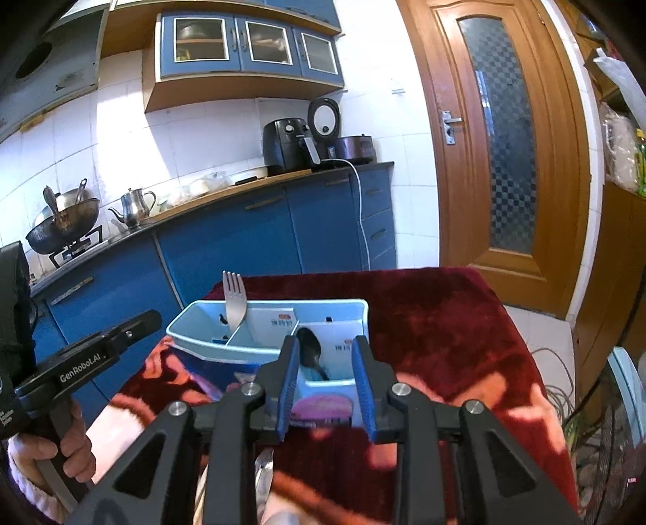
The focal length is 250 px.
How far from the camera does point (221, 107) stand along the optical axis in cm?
99.1

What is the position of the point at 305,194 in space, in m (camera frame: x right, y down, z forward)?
(-0.071, -0.326, 0.900)

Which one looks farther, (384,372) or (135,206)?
(135,206)

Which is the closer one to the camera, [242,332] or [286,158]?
[242,332]

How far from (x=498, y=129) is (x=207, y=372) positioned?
1369mm

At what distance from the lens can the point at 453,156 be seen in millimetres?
1015

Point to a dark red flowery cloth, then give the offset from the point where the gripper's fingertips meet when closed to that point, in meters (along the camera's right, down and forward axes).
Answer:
(444,323), offset (0.167, 0.023, 0.183)

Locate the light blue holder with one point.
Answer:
(323, 308)

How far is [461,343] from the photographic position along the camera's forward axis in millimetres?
269

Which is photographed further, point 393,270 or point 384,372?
point 393,270

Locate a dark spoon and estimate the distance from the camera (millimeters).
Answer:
[313,355], 224 millimeters

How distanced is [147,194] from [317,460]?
1.105 metres

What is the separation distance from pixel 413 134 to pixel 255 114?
893 millimetres

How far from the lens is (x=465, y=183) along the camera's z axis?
1040 mm

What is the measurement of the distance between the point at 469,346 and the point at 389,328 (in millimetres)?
115

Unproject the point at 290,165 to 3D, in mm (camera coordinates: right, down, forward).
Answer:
(-150, -527, 1043)

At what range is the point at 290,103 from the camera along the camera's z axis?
4.189ft

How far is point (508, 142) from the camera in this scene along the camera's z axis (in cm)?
79.0

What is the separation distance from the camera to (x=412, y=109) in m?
1.041

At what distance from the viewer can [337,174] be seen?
100.1cm
